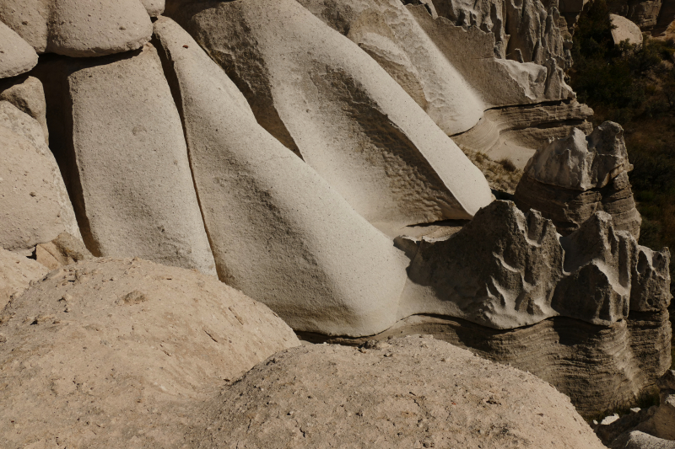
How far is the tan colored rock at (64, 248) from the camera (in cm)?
356.1
